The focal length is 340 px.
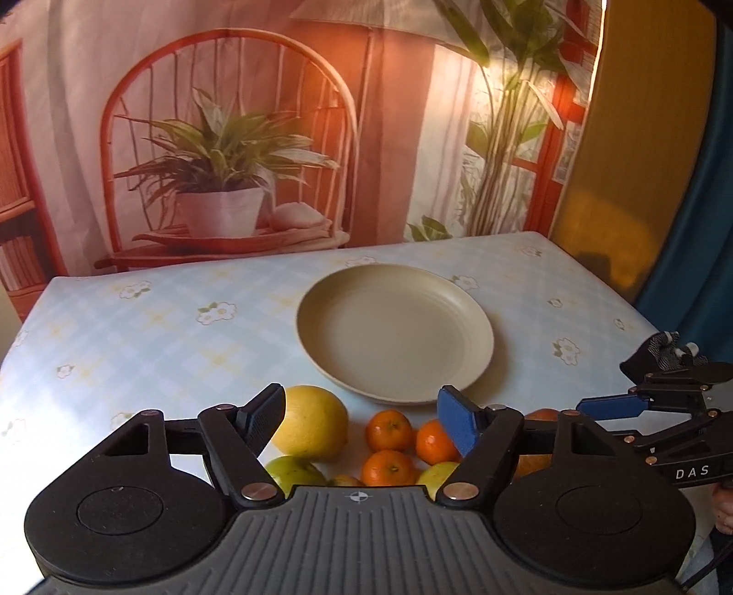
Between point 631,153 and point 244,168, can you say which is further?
point 631,153

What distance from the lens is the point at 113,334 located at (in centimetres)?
32.1

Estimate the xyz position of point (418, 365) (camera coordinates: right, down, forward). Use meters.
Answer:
(0.057, 0.055, 0.328)

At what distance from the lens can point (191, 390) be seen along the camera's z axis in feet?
0.931

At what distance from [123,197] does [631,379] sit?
769mm

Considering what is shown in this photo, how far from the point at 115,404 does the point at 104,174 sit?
362 mm

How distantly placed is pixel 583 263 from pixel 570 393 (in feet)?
1.884

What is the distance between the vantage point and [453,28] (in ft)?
1.269

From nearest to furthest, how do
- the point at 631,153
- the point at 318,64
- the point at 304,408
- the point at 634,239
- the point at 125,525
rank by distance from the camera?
the point at 125,525, the point at 304,408, the point at 318,64, the point at 631,153, the point at 634,239

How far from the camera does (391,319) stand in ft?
1.224

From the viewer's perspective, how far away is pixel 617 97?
0.469 m

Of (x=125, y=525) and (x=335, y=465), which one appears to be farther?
(x=335, y=465)

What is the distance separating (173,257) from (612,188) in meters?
0.926

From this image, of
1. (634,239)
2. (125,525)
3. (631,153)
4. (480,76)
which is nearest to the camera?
(125,525)

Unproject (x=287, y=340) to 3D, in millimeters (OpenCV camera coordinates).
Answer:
(-74, 32, 345)

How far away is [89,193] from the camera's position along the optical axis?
393mm

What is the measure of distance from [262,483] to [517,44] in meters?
0.686

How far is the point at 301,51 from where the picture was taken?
0.367 meters

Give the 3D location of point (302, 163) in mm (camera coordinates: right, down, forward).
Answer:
(-87, -222, 485)

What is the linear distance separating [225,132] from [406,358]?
393 mm

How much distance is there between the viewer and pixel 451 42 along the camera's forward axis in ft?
1.329

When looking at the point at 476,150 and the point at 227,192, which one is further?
the point at 476,150

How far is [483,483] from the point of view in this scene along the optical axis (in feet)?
0.201
